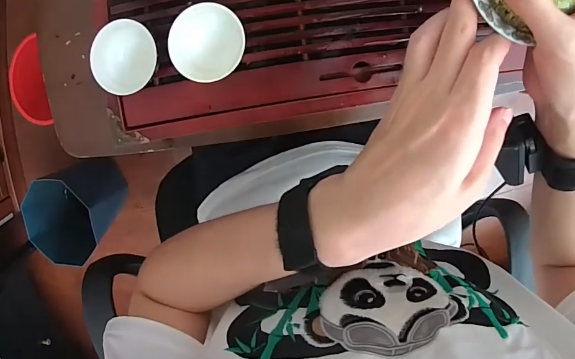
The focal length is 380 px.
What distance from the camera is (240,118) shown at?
31.4cm

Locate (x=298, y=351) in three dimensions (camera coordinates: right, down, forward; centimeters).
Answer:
(0.4, 11.6, 23.9)

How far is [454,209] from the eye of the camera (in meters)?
0.19

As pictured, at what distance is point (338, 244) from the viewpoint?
208mm

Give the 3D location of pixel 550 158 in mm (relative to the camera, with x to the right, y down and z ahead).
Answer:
(184, -10, 224)

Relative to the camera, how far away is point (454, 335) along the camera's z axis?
0.22m

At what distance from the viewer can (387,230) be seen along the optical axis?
0.20 meters

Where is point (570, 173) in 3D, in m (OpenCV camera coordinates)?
(0.194, 0.002, 0.212)

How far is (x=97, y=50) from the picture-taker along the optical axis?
244mm

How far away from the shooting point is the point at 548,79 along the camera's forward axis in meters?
0.17

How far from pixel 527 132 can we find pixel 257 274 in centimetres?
21.6

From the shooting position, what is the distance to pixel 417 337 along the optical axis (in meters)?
0.23

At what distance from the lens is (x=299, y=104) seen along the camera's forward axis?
30.3cm
